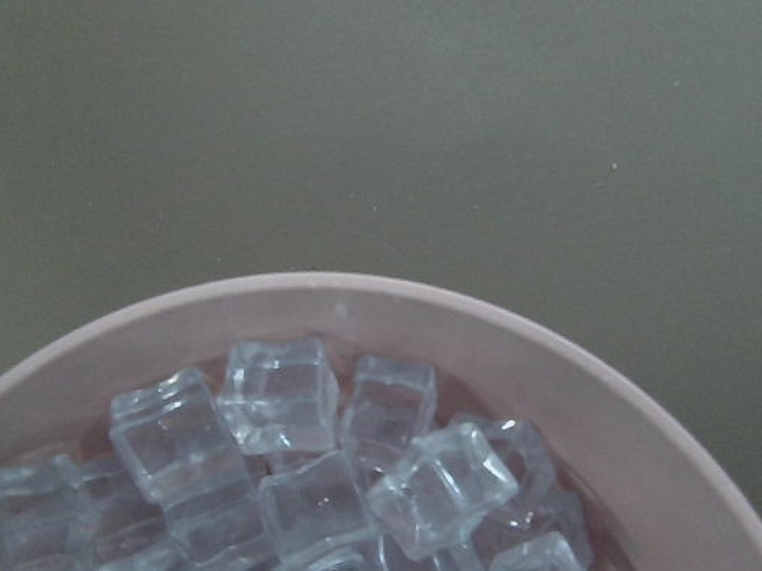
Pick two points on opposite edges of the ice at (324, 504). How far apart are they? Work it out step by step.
Real size ≈ 2.3 cm
Endpoints: (266, 526), (356, 492)
Size in pixels = √((356 − 266)² + (526 − 492)²) = 96 px
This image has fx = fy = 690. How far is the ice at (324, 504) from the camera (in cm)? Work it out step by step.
Depth = focal length × real size / size in pixels = 690 × 2.3 / 96 = 16.5 cm
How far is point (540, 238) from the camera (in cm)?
24.5
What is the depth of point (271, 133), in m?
0.261
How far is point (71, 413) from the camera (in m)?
0.157
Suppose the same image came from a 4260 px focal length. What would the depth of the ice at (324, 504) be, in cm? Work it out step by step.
Depth = focal length × real size / size in pixels = 4260 × 2.3 / 96 = 102.1 cm
